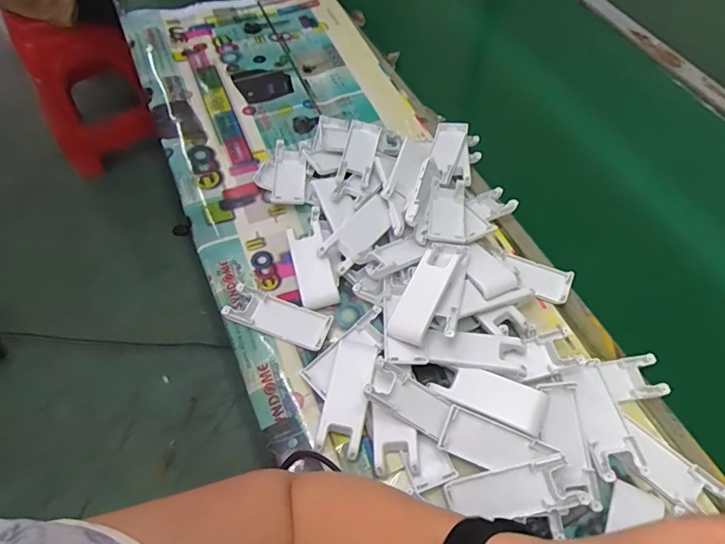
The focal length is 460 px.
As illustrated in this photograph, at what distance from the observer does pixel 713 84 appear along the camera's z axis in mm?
715

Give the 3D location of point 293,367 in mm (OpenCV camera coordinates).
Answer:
(-67, 91, 445)

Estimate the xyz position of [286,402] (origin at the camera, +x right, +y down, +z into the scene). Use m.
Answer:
(-0.071, 0.120, 0.430)

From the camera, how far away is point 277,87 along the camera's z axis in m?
0.684

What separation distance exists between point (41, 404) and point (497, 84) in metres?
1.353

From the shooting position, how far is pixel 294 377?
0.439 metres

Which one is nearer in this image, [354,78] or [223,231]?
[223,231]

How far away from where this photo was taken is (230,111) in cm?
64.9

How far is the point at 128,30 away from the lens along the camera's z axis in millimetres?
753

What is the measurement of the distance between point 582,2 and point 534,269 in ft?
2.058

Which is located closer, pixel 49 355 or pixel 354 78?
pixel 354 78

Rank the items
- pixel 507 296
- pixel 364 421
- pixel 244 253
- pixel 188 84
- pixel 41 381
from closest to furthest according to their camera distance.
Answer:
pixel 364 421
pixel 507 296
pixel 244 253
pixel 188 84
pixel 41 381

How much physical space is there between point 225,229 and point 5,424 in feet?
3.506

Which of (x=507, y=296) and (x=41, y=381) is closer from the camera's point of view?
(x=507, y=296)

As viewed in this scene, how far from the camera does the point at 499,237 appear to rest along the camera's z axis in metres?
0.535

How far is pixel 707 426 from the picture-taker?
0.647 metres

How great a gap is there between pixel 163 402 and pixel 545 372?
3.444ft

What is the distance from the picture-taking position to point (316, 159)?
0.559m

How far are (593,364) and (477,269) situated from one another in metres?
0.141

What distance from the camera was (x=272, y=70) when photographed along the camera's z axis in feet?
2.310

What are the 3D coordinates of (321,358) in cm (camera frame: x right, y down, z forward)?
(-4.0, 8.4, 45.4)

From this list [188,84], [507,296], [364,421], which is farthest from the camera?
[188,84]

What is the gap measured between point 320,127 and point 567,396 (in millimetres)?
429
